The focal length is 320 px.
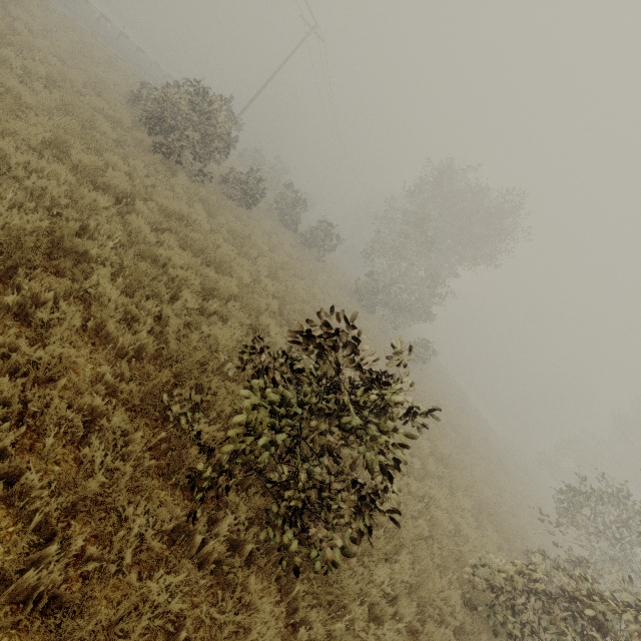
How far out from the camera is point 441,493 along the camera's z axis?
933 cm

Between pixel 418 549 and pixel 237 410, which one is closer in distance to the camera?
pixel 237 410

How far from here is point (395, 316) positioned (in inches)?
999

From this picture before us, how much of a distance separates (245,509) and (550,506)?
100 ft

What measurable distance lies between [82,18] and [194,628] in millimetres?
31946

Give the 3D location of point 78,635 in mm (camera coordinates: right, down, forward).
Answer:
(-1644, 2140, 2178)

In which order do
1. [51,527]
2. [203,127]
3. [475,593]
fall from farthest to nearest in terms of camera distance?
[203,127]
[475,593]
[51,527]

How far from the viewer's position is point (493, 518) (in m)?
11.7

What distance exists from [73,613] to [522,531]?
16.0 m

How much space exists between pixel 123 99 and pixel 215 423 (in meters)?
16.1

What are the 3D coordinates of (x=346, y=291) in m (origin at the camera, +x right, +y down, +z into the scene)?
(1.88, -2.11, 23.64)

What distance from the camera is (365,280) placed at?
2383 cm

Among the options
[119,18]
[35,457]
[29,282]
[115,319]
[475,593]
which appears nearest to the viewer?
[35,457]

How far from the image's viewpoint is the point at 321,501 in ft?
14.9

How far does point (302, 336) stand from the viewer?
3.20 metres

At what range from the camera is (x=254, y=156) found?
3338 centimetres

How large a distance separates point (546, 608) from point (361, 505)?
5.61m

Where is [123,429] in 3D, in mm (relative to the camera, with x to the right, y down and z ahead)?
(-2209, 1220, 3598)

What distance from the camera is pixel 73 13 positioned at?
19672 millimetres

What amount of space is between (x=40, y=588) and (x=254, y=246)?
1119 cm

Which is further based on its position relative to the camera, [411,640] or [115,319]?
[411,640]

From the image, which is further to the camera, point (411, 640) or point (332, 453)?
point (411, 640)

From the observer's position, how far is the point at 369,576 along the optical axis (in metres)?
4.69
